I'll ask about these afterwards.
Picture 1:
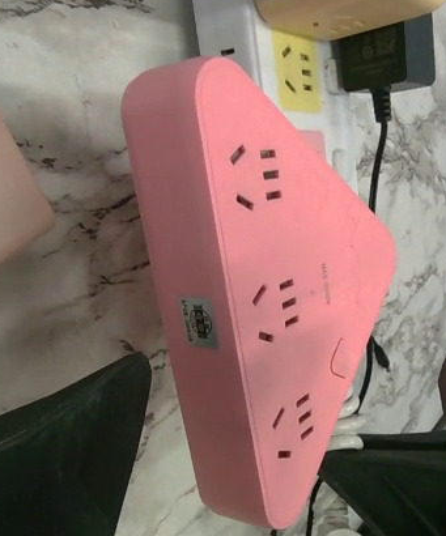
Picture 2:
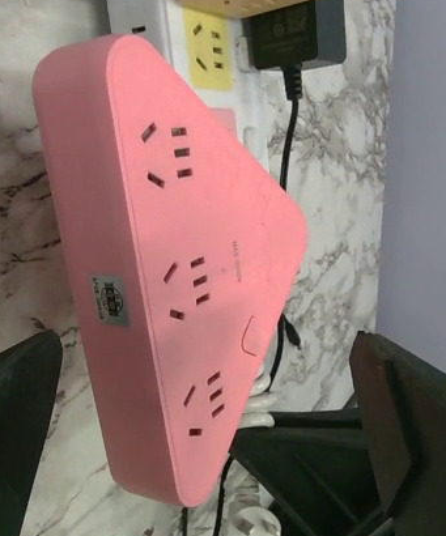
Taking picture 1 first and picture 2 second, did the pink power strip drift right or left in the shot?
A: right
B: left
B
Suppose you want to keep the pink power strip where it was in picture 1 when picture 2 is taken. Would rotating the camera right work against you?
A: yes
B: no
A
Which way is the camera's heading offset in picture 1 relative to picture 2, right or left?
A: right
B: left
B
